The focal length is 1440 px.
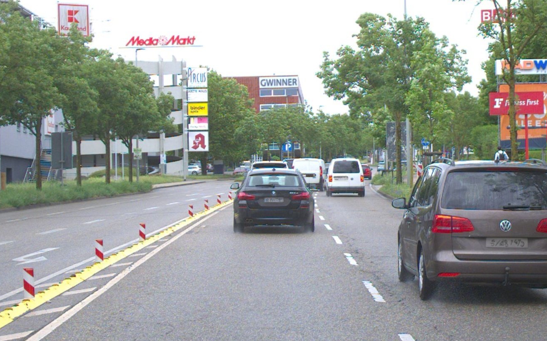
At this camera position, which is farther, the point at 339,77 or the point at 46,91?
the point at 339,77

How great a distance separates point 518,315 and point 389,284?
390 centimetres

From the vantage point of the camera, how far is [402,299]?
16747 millimetres

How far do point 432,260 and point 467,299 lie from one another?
3.51ft

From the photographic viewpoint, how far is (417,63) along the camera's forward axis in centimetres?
6215

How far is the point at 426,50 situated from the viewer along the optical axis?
62.0m

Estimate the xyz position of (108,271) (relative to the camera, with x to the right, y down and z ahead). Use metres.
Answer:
(-2.47, 1.51, 21.58)

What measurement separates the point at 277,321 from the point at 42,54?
49.3m

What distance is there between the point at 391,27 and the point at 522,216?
2184 inches

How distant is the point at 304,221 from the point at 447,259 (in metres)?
16.2

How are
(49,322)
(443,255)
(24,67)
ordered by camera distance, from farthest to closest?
(24,67)
(443,255)
(49,322)

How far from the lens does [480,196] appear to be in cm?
1559

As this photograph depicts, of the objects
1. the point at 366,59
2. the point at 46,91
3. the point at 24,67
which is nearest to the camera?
the point at 24,67

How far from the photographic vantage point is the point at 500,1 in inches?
1274

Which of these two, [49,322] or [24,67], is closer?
[49,322]

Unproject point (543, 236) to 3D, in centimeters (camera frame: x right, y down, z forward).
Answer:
(286, 69, 1517)

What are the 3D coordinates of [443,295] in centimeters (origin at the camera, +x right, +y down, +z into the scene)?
(184, 134, 1553)

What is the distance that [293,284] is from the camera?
61.5 ft

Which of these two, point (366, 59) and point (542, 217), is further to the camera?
point (366, 59)

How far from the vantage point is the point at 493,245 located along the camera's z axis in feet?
49.9

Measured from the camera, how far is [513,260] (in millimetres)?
15164

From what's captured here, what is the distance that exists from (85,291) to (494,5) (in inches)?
656

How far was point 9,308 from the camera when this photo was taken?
1607 centimetres
